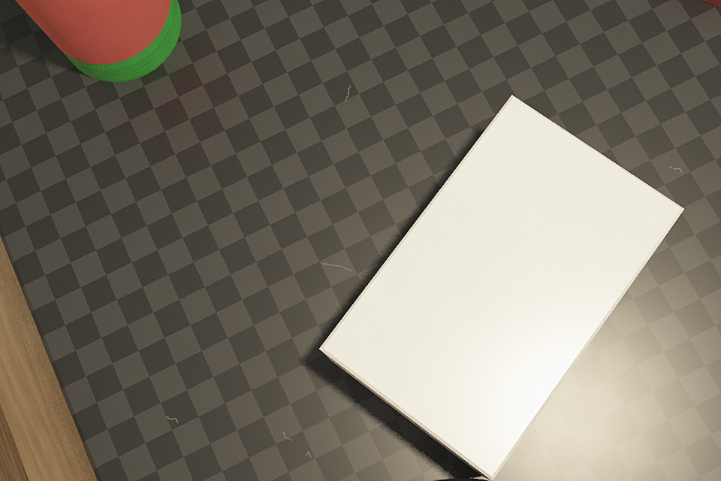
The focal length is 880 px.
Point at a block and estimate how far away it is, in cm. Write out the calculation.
Position in the image: (501, 285)
Edge pixels: (404, 416), (594, 150)
Span in the image = √((594 - 404)² + (416 - 150)²) = 327 px
Real span ≈ 9.3 cm
Depth = focal length × real span / span in the image = 880 × 9.3 / 327 = 25.0 cm
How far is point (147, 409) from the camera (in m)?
0.285
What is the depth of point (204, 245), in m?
0.296
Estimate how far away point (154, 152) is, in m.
0.305
